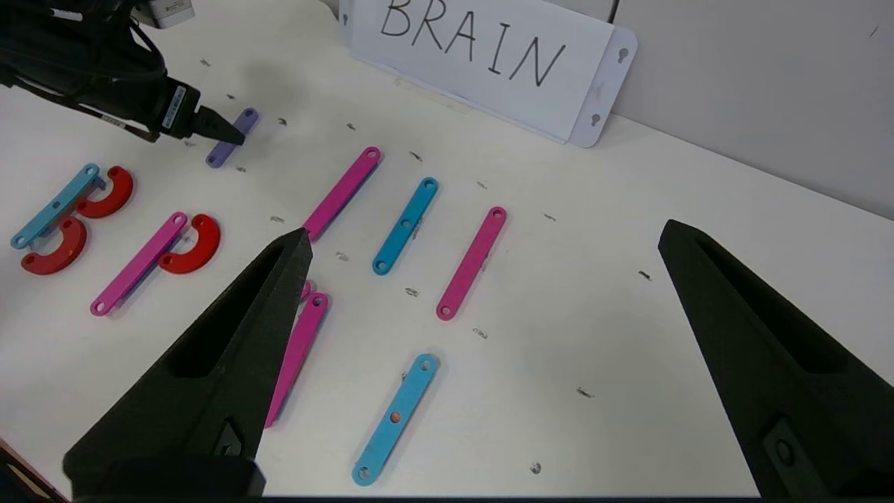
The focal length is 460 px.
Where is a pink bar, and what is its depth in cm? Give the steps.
Pixel: (144, 260)
Endpoints: (95, 315), (185, 215)
Apparent span = √((185 - 95)² + (315 - 215)²) = 135 px
Actual span ≈ 13.0 cm
Distance = focal length · actual span / apparent span = 460 · 13.0 / 135 = 44.3 cm
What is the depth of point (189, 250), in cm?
47.9
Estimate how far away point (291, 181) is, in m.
0.503
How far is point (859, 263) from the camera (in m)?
0.420
